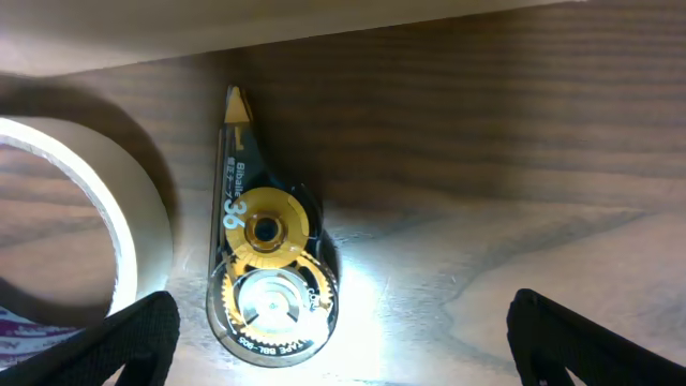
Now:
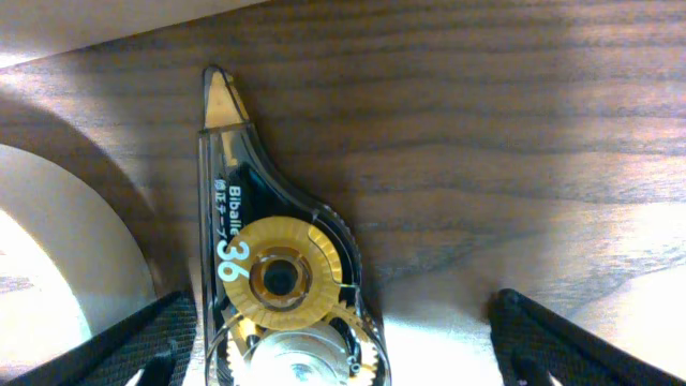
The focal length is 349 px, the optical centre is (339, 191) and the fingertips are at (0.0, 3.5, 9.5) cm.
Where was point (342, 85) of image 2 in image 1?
[323, 102]
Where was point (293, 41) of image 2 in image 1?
[292, 70]
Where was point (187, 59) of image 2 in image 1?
[214, 76]
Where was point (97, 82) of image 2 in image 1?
[148, 86]
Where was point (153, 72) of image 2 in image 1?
[190, 83]
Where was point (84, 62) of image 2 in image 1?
[141, 72]
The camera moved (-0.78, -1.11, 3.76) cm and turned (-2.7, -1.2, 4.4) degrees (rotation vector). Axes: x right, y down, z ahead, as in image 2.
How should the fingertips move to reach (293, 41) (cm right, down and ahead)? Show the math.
Same point in image 1: (292, 70)
Lens distortion: small
Without the rotation = (292, 70) rotated by (2.7, 1.2, -4.4) degrees = (289, 55)
Shift in y = 55 - 41 = 14 px
Pixels from centre = 55 - 191 = -136 px
Depth = (focal length * move down - pixels from centre * move ahead) / shift = (349 * (-1.11) - (-136) * 3.76) / 14 = (-387.39 - (-511.36)) / 14 = 123.97 / 14 = 8.9 cm
Right of the camera = (x - centre x) * depth / focal length = (293 - 339) * 8.9 / 349 = -1.2 cm
Down from the camera = (y - centre y) * depth / focal length = (41 - 191) * 8.9 / 349 = -3.8 cm
From the fingertips = (right, down, depth) - fingertips = (-1.2, -3.8, 8.9) - (0.0, 3.5, 9.5) = (-1.2, -7.3, -0.6) cm
Is that point where the fingertips would close? no
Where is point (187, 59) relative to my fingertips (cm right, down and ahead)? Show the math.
Same point in image 1: (214, 76)
Lens distortion: small
Without the rotation = (214, 76) rotated by (2.7, 1.2, -4.4) degrees = (211, 68)
Shift in x = 211 - 187 = 24 px
Pixels from centre = 211 - 339 = -128 px
Depth = (focal length * move right - pixels from centre * move ahead) / shift = (349 * (-0.78) - (-128) * 3.76) / 24 = (-272.22 - (-481.28)) / 24 = 209.06 / 24 = 8.7 cm
Right of the camera = (x - centre x) * depth / focal length = (187 - 339) * 8.7 / 349 = -3.8 cm
Down from the camera = (y - centre y) * depth / focal length = (59 - 191) * 8.7 / 349 = -3.3 cm
From the fingertips = (right, down, depth) - fingertips = (-3.8, -3.3, 8.7) - (0.0, 3.5, 9.5) = (-3.8, -6.8, -0.8) cm
Is that point where the fingertips would close? no
